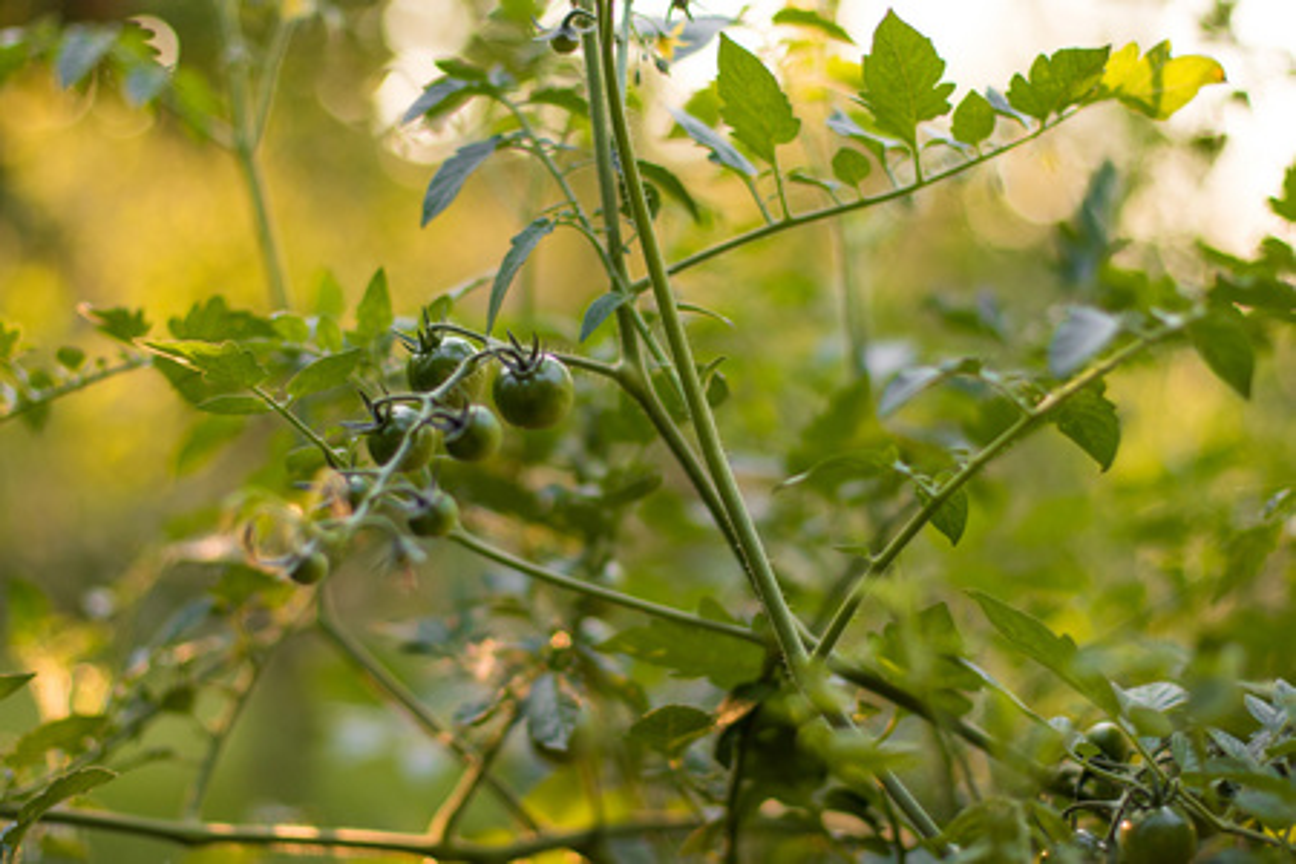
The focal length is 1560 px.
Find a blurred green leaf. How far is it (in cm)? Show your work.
Location: (1046, 652)
Endpoints: (972, 591), (1118, 709)
Span in pixels = sqrt((1118 - 972)^2 + (709 - 591)^2) = 188 px
Actual span ≈ 5.6 cm
Depth = focal length * actual span / span in pixels = 1560 * 5.6 / 188 = 46.5 cm
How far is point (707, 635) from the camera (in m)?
0.539
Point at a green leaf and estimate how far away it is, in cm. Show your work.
Location: (689, 652)
Endpoints: (612, 637), (758, 666)
Span in pixels = sqrt((758 - 612)^2 + (666 - 637)^2) = 149 px
Actual span ≈ 5.2 cm
Depth = focal length * actual span / span in pixels = 1560 * 5.2 / 149 = 54.4 cm
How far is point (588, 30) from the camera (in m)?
0.486
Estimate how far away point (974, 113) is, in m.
0.517
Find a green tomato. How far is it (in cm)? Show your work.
Location: (534, 393)
Endpoints: (496, 404), (571, 384)
Span in pixels = sqrt((571 - 496)^2 + (404 - 384)^2) = 78 px
Actual span ≈ 2.4 cm
Depth = focal length * actual span / span in pixels = 1560 * 2.4 / 78 = 48.0 cm
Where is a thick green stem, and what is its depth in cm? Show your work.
Location: (600, 591)
Endpoints: (450, 540), (764, 643)
Span in pixels = sqrt((764 - 450)^2 + (643 - 540)^2) = 330 px
Actual span ≈ 11.3 cm
Depth = focal length * actual span / span in pixels = 1560 * 11.3 / 330 = 53.4 cm
